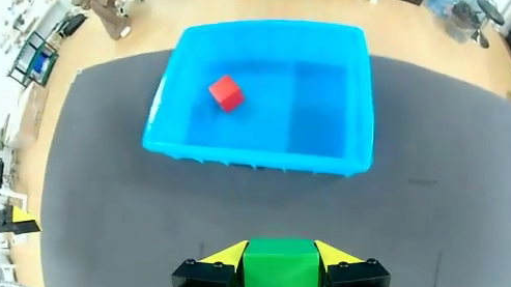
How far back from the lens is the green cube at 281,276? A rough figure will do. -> Close to 9 centimetres.
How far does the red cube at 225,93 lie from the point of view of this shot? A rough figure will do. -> The red cube at 225,93 sits about 24 centimetres away.
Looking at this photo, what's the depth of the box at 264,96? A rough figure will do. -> Roughly 27 centimetres from the viewpoint.
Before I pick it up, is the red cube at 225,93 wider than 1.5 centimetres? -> yes
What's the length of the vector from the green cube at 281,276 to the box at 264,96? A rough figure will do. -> It's about 23 centimetres.
